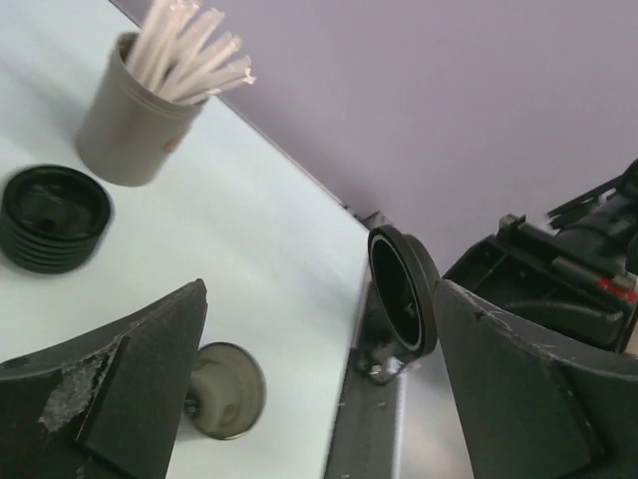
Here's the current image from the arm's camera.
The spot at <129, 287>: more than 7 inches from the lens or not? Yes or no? yes
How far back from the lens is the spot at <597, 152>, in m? The depth is 0.727 metres.
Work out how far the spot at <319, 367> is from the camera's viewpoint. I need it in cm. I'd estimate 57.4 centimetres.
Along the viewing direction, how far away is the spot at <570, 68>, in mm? Somewhere near 647 millimetres.
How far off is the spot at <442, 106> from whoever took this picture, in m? The camera is 0.731 metres from the spot at <442, 106>.
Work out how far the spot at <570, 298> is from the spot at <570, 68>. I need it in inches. Roughly 23.1 inches.
